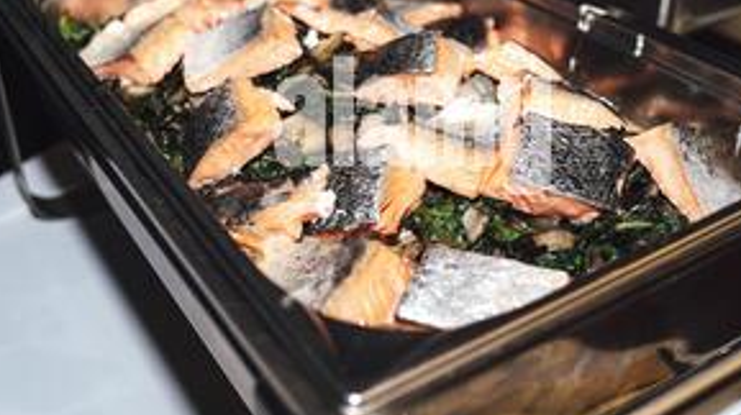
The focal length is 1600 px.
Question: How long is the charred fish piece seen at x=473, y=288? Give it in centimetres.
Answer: 8.9 cm

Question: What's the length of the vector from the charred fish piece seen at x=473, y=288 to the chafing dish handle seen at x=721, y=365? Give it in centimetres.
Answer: 14.6 cm

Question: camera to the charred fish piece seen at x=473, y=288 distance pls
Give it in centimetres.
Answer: 86.1 cm

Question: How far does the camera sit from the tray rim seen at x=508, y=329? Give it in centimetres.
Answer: 78.3 cm

